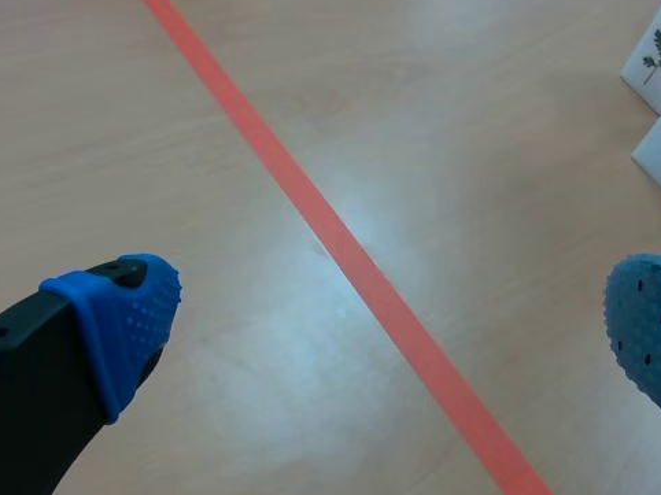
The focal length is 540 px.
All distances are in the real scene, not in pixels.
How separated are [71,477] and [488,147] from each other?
31.7 cm

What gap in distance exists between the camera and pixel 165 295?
0.105 metres

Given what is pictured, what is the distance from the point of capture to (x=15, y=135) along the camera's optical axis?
0.348 metres

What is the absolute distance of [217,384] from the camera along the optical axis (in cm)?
26.4

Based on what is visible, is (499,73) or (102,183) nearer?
(102,183)

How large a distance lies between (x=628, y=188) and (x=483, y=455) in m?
0.228

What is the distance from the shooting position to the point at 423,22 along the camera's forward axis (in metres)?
0.467

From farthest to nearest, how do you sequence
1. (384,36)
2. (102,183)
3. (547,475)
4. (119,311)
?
(384,36) → (102,183) → (547,475) → (119,311)

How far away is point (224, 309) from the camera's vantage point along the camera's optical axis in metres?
0.288

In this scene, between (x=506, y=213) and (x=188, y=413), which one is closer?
(x=188, y=413)

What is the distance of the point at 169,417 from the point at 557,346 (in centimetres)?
20.3

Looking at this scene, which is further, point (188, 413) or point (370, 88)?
point (370, 88)

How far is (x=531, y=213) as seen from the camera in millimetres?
345

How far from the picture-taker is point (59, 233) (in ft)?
1.007

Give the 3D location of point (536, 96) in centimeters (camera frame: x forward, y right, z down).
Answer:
(42.1, 16.4, -12.0)

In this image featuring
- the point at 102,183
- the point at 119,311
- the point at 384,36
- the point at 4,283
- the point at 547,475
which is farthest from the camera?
the point at 384,36

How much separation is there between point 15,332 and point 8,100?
1.161ft

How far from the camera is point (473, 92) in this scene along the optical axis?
41.5cm

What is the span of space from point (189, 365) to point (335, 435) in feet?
0.260

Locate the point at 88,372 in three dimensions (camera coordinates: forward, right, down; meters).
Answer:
(0.089, -0.040, 0.020)

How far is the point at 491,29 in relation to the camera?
0.471 meters

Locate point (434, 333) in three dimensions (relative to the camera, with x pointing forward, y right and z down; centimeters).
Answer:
(28.8, 5.6, 4.6)

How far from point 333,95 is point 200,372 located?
22.5cm
